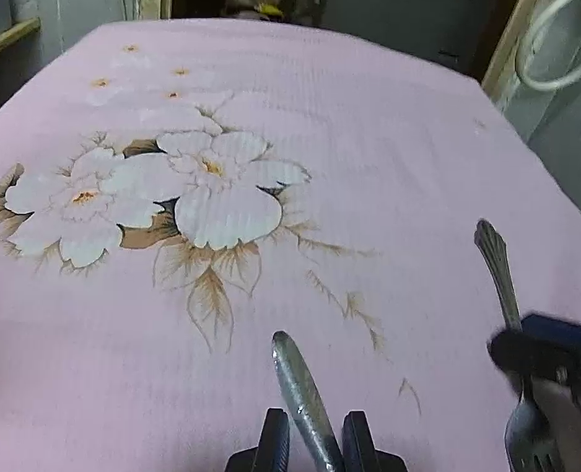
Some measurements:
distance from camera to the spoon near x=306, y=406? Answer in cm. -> 11.8 centimetres, roughly.
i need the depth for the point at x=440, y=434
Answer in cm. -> It's about 11.8 centimetres away.
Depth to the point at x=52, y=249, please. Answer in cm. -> Estimated at 15.5 centimetres.
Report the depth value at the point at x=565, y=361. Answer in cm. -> The camera is 10.4 centimetres from the point at x=565, y=361.
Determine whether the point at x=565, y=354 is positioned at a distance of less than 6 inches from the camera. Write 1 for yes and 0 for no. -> 1
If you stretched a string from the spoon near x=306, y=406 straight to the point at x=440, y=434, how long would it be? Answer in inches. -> The distance is about 2.1 inches.
